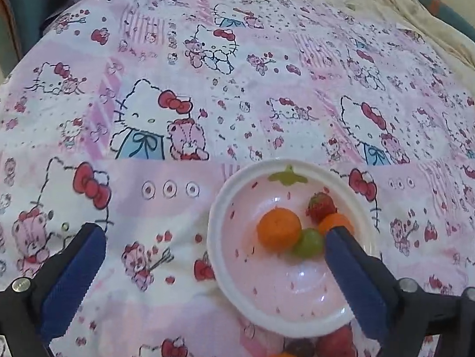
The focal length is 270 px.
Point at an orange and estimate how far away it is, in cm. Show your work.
Pixel: (279, 226)
Edges: (263, 245), (295, 213)
Size in pixels = √((295 − 263)² + (245 − 213)²) = 45 px
Physical size ≈ 4.4 cm
Depth = focal length × physical size / size in pixels = 270 × 4.4 / 45 = 26.4 cm
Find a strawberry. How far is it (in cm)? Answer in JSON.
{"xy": [322, 205], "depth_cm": 28.2}
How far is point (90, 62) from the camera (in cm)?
33.2
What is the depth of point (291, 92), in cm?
41.3
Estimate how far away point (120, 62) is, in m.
0.357
